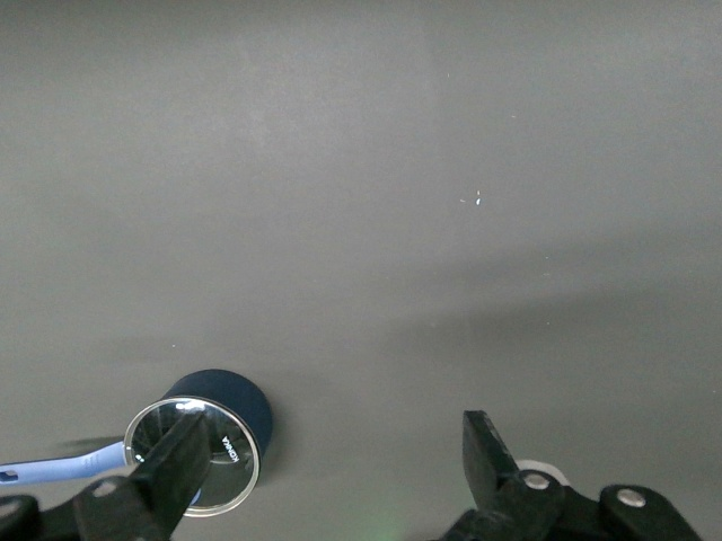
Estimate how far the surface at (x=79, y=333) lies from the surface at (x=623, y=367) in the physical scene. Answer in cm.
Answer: 73.5 centimeters
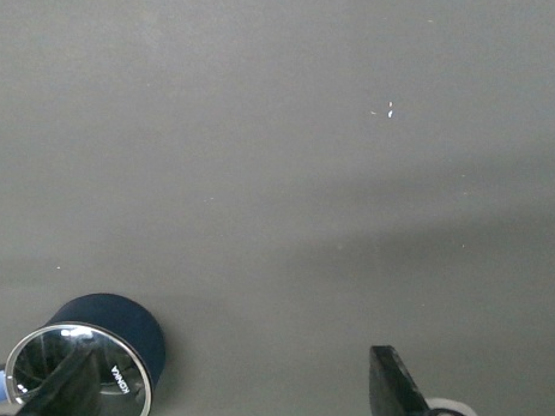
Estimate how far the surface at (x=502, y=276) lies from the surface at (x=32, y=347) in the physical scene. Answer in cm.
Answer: 56.0 centimeters
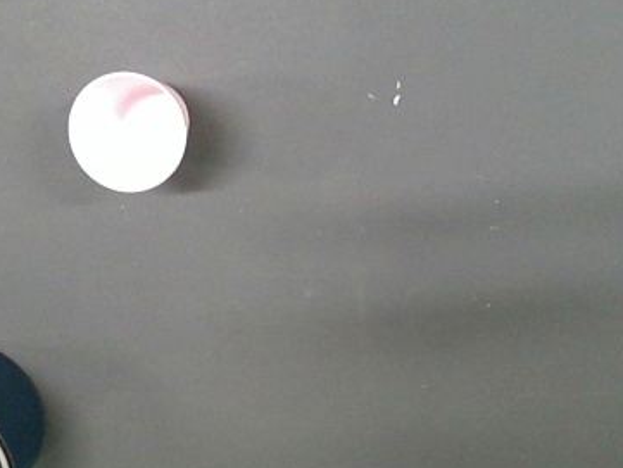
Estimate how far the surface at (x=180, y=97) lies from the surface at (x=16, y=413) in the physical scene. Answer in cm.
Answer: 28.8 centimeters
